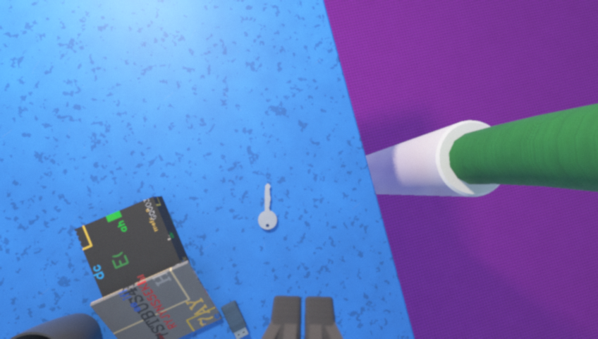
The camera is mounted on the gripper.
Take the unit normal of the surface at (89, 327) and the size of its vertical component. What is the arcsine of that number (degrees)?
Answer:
9°
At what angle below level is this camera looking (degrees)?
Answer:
84°
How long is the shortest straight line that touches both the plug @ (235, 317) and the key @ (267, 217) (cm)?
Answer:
8.5 cm
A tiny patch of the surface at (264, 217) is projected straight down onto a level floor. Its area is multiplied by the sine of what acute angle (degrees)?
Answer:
89°
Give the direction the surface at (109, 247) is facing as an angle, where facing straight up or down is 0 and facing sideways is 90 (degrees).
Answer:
0°
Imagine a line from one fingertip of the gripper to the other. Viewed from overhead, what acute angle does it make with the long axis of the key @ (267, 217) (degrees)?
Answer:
80°
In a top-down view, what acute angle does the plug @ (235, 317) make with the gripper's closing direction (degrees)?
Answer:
64°
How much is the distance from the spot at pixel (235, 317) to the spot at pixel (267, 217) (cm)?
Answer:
11.5 cm
